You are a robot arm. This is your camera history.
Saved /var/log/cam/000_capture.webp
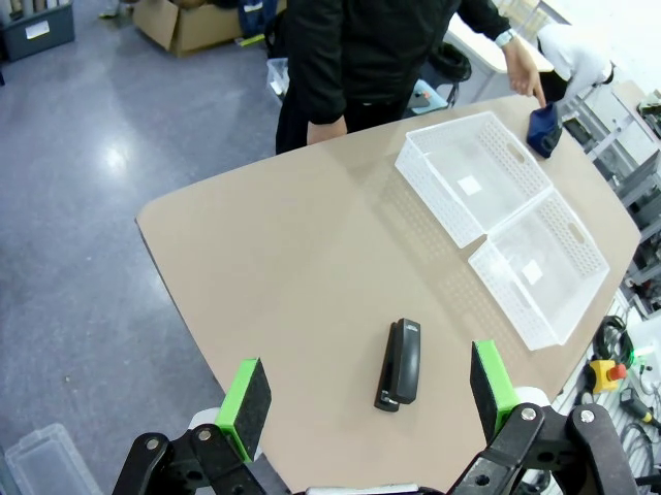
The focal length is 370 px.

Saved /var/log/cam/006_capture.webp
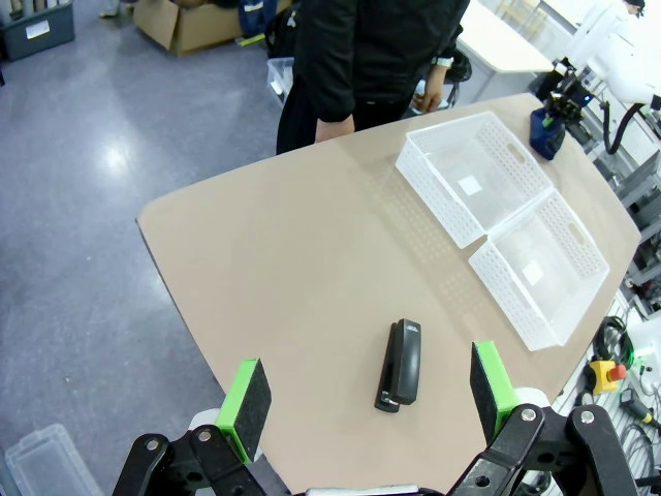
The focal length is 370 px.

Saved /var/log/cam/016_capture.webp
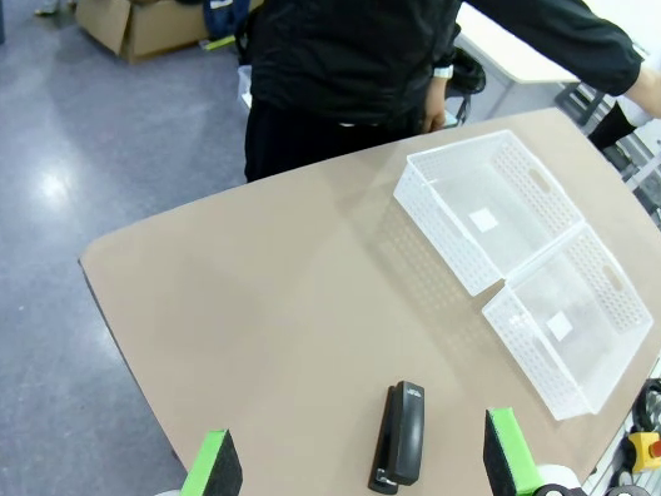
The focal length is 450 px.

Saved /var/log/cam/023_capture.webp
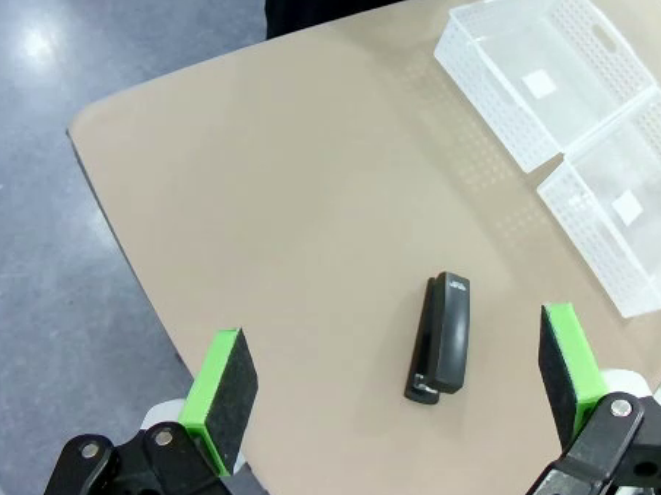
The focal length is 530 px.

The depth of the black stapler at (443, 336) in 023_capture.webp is 43.4 cm.
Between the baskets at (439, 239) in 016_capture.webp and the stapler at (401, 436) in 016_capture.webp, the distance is 29.9 cm.
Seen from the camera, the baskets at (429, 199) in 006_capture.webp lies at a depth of 62.1 cm.
